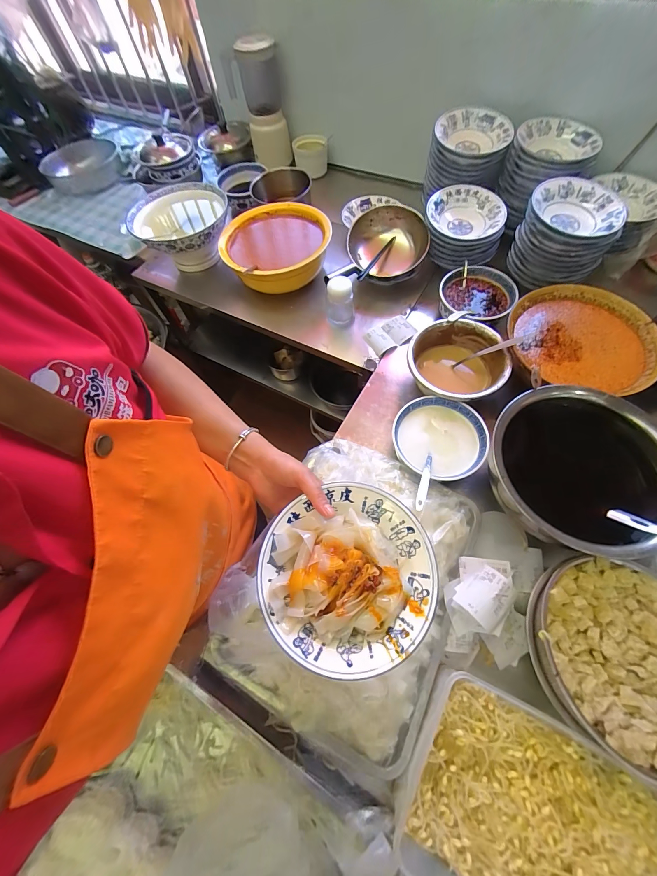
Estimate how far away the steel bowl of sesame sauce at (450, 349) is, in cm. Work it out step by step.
Edges: (406, 359), (511, 360)
Actual size ~ 24.0 cm
Size in the image = sqrt((511 - 406)**2 + (360 - 359)**2) = 105 px
Focal length ~ 320 px
Depth = focal length * actual size / size in the image = 320 * 24.0 / 105 = 73.1 cm
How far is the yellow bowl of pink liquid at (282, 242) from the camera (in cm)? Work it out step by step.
Edges: (218, 245), (328, 245)
Actual size ~ 32.8 cm
Size in the image = 328 - 218 = 110 px
Depth = focal length * actual size / size in the image = 320 * 32.8 / 110 = 95.4 cm
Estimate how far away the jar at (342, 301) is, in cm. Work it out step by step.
Edges: (339, 275), (342, 328)
Actual size ~ 13.9 cm
Size in the image = sqrt((342 - 339)**2 + (328 - 275)**2) = 53 px
Depth = focal length * actual size / size in the image = 320 * 13.9 / 53 = 83.9 cm
